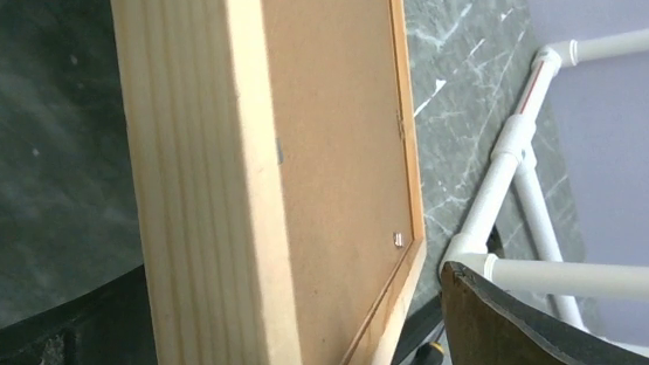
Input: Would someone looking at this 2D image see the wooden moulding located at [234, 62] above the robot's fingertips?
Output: yes
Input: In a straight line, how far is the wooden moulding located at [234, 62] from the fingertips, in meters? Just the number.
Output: 0.086
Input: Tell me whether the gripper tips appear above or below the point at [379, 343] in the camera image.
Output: above
